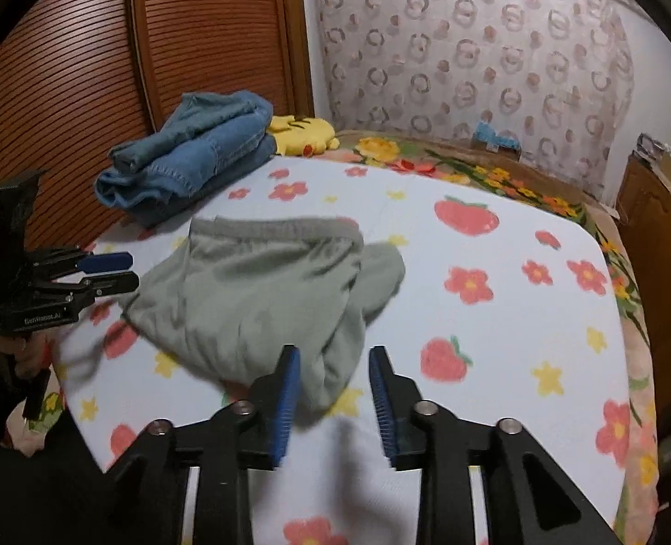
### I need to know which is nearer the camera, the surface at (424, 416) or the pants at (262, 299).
The surface at (424, 416) is in front.

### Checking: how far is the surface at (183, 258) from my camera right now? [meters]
Its depth is about 0.248 meters.

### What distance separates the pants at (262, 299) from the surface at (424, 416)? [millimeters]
Approximately 143 millimeters.

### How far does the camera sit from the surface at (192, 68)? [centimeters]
The camera is 72.3 centimeters from the surface at (192, 68).

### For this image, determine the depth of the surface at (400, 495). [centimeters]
The surface at (400, 495) sits about 11.9 centimeters away.

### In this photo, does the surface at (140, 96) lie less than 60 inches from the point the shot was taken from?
Yes.

